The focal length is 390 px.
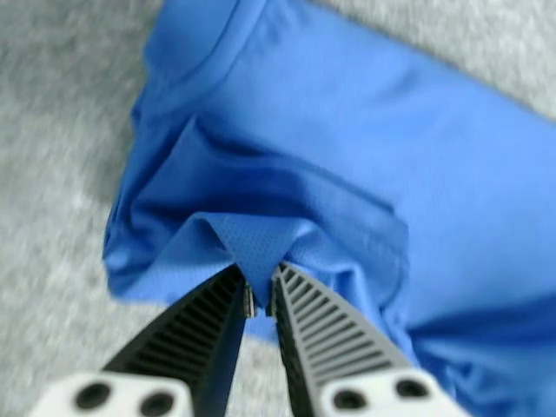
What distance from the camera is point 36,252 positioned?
0.17 metres

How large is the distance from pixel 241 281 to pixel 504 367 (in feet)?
0.41

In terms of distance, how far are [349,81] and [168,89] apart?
6.7 centimetres

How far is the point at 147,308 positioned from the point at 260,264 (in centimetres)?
7.8

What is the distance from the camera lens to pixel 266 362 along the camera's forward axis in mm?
181

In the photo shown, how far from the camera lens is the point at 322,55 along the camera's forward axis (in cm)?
14.3

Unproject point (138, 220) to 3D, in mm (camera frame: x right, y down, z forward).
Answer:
(-51, 6, 153)

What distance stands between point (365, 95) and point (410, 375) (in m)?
0.10

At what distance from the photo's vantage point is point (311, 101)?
147mm

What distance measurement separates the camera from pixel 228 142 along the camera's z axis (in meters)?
0.15

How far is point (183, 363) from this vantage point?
8.4cm

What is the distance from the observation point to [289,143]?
0.15m

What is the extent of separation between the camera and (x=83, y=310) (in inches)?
6.78

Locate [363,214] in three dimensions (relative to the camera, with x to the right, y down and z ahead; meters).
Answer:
(0.037, 0.003, 0.158)

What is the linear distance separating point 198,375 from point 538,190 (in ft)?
0.49

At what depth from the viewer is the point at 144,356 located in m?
0.08

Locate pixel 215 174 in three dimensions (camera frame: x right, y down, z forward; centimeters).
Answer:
(-2.1, -1.2, 15.0)

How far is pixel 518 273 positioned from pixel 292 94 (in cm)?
12.0
